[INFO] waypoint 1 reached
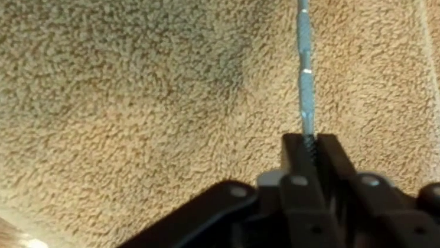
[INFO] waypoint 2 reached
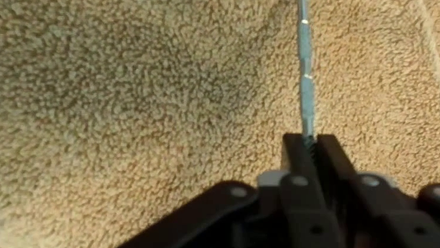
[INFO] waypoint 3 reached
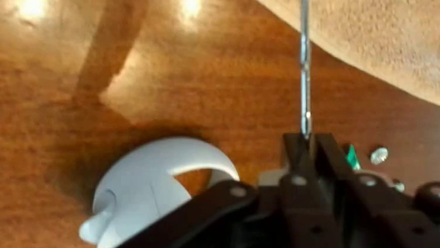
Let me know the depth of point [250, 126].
29.8 cm
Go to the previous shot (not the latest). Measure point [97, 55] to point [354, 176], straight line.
9.9 cm
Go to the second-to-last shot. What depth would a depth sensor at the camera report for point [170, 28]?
17.5 cm
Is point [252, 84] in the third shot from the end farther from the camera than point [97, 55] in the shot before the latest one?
yes
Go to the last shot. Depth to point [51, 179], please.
24.5 cm
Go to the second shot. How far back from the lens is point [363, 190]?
12.2 cm
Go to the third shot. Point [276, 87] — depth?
28.6 cm
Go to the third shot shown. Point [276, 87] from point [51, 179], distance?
14.8 cm
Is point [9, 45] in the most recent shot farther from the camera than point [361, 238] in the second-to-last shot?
yes
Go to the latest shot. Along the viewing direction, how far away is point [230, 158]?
30.8 cm
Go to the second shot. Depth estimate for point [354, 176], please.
13.1 cm
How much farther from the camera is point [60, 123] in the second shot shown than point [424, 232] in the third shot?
5.9 cm
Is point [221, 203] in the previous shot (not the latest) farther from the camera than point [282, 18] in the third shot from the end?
no
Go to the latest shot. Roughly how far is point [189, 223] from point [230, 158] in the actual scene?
20.2 cm
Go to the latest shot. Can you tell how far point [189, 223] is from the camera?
10.6 cm
